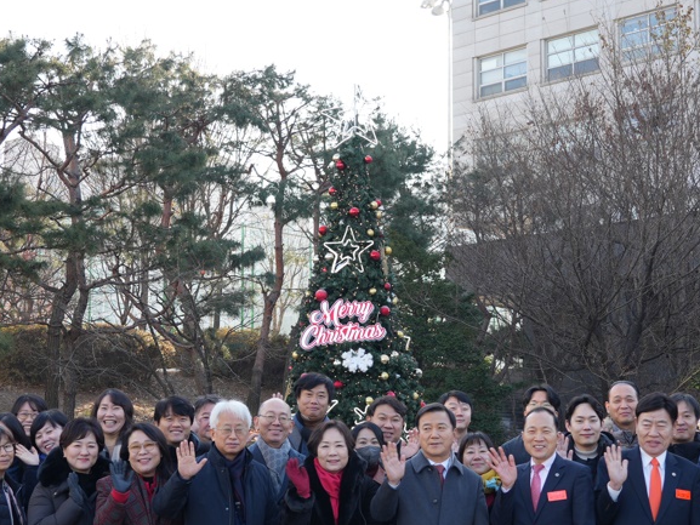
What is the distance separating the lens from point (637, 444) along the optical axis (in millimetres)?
6921

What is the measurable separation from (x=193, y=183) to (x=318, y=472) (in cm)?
1677

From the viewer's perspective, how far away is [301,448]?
8251 millimetres

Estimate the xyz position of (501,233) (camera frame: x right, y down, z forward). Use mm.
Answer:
(2738, -517, 21414)

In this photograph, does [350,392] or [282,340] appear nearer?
[350,392]

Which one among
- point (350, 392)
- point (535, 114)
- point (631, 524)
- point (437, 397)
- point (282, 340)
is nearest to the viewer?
point (631, 524)

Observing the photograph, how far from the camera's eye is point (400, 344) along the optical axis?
15119mm

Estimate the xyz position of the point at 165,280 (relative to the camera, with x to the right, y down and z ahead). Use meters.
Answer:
(-3.86, 0.39, 24.78)

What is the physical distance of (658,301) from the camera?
18634 mm

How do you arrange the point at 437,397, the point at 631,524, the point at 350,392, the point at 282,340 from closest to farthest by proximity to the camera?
the point at 631,524, the point at 350,392, the point at 437,397, the point at 282,340

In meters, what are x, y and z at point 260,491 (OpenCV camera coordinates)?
(-0.51, 1.31, 6.70)

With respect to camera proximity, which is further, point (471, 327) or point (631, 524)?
point (471, 327)

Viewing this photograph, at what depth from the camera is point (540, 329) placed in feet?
64.0

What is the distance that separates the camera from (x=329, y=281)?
48.0 feet

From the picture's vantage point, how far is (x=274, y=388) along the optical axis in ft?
98.4

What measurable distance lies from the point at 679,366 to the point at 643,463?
12.4 metres

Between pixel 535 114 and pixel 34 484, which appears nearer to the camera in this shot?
pixel 34 484

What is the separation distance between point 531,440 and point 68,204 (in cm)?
1651

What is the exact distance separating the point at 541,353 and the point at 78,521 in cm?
1378

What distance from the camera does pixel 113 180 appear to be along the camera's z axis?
24.1m

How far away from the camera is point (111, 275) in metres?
24.4

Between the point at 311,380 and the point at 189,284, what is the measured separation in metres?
16.6

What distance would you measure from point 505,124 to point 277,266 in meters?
6.93
